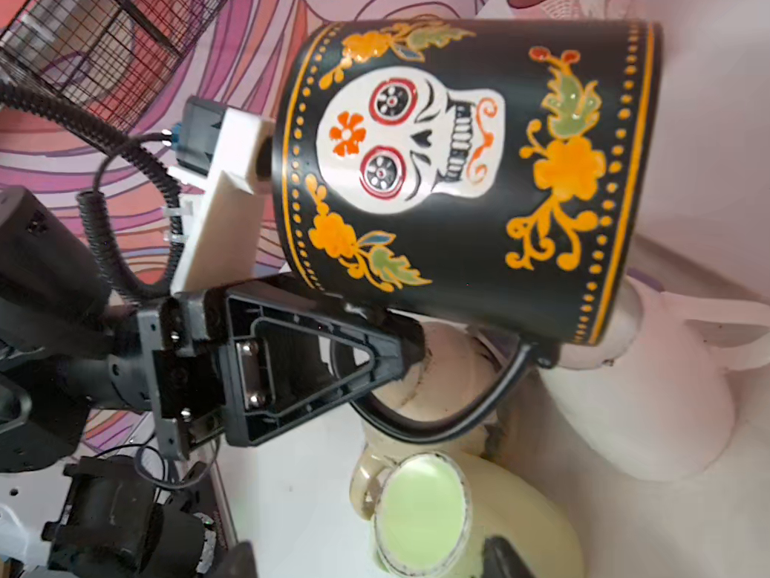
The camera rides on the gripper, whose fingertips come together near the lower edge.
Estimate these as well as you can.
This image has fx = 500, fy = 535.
### State whether the cream mug seen at [456, 501] appears left or right of the gripper.
Aligning the TCP with the cream mug seen at [456, 501] requires a shift to the right.

### How much reach is still needed along the approach axis to get level with the cream mug seen at [456, 501]? In mm, please.
The forward distance from the fingertips along the tool axis to the cream mug seen at [456, 501] is 104 mm.

